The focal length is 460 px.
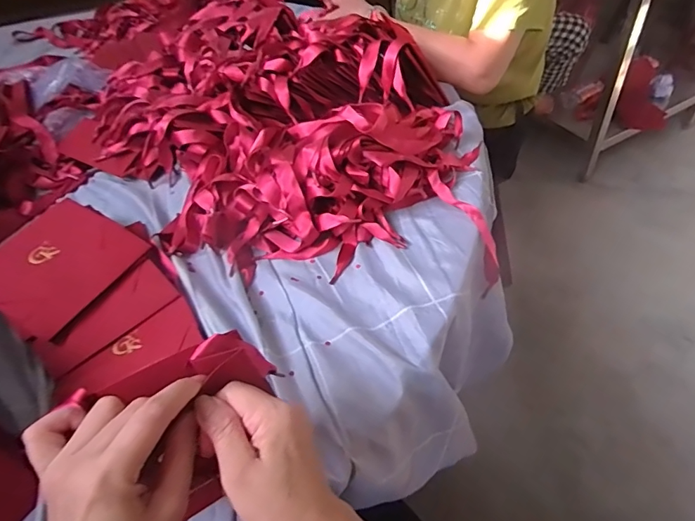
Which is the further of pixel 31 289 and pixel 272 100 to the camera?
pixel 272 100

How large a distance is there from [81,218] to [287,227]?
231 millimetres

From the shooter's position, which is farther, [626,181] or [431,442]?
[626,181]

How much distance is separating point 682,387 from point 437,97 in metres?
1.085

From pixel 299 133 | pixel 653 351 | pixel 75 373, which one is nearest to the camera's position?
pixel 75 373

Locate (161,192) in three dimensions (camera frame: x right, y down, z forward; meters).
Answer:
(-0.260, -0.097, 0.671)

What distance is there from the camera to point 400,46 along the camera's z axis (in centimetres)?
63.7

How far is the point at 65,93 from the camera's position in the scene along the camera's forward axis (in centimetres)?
77.2

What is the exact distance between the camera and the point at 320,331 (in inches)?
18.82

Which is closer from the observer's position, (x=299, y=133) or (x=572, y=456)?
(x=299, y=133)

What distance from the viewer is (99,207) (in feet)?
2.160

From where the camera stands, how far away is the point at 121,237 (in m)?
0.536

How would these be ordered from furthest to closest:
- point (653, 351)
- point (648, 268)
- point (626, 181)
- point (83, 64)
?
1. point (626, 181)
2. point (648, 268)
3. point (653, 351)
4. point (83, 64)

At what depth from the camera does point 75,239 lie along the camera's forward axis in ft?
1.759

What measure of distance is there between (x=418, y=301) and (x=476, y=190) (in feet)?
0.652

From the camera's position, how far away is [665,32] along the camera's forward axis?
201.3cm

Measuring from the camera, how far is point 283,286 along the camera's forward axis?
522 millimetres

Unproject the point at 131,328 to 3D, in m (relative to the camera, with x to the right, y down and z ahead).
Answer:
(-0.226, 0.072, 0.502)

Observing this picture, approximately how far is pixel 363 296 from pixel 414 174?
17.3 centimetres

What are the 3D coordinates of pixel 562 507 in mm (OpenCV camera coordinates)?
(505, 580, 1046)

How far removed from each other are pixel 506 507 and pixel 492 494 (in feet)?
0.133

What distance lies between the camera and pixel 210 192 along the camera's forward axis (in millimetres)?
570

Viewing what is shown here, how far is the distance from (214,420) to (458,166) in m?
0.469
